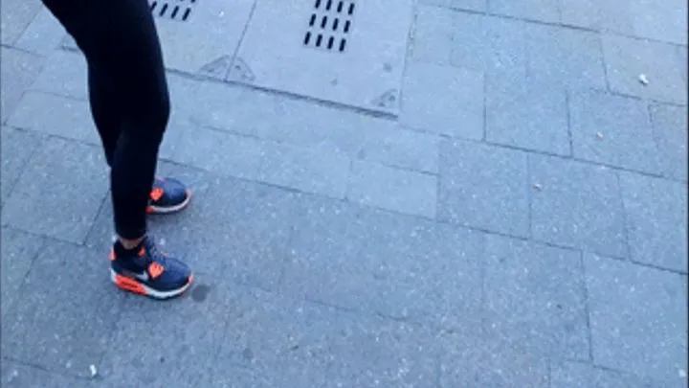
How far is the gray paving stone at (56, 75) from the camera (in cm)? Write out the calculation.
Edges: (31, 87), (88, 87)
True size ≈ 27.7 cm
Apparent size = 88 − 31 = 57 px
Focal length ≈ 640 px
Depth = focal length × true size ÷ apparent size = 640 × 27.7 ÷ 57 = 311.0 cm
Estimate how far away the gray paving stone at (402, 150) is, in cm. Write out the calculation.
Edges: (357, 149), (437, 165)
True size ≈ 38.5 cm
Apparent size = √((437 − 357)² + (165 − 149)²) = 82 px
Depth = focal length × true size ÷ apparent size = 640 × 38.5 ÷ 82 = 300.5 cm
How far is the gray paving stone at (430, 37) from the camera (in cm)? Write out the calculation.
Edges: (429, 5), (429, 62)
True size ≈ 31.6 cm
Apparent size = 62 − 5 = 57 px
Depth = focal length × true size ÷ apparent size = 640 × 31.6 ÷ 57 = 354.8 cm
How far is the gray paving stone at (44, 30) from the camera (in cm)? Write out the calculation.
Edges: (49, 11), (17, 47)
True size ≈ 24.8 cm
Apparent size = √((49 − 17)² + (47 − 11)²) = 48 px
Depth = focal length × true size ÷ apparent size = 640 × 24.8 ÷ 48 = 330.7 cm
